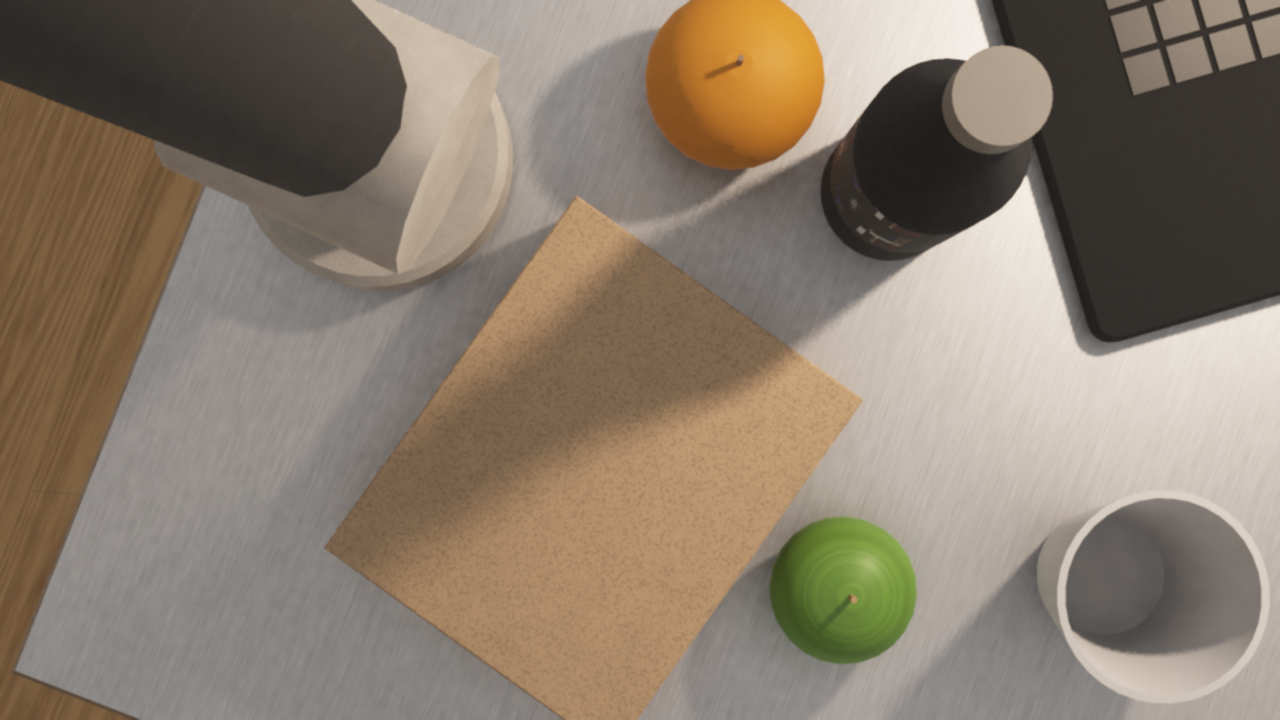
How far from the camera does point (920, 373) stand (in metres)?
0.748

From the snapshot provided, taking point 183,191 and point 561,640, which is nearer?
point 561,640

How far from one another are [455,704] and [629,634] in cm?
10.0

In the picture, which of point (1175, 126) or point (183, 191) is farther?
point (183, 191)

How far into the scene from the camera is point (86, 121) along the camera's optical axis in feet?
4.756

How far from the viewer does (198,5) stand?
1.122ft

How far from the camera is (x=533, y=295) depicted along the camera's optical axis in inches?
27.26

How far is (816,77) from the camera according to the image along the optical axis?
699 mm

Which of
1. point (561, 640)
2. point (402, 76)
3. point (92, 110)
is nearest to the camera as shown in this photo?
point (92, 110)

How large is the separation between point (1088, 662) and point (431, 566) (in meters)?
0.256

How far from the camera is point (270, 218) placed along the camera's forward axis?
0.714 meters

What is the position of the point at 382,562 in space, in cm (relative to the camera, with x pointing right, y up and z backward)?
(-10.2, -8.0, -68.9)

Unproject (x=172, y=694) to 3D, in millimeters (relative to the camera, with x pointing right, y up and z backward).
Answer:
(-200, -143, -743)

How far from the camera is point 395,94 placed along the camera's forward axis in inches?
22.16

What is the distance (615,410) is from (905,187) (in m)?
0.159

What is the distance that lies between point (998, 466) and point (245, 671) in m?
0.334

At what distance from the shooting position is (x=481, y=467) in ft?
2.265
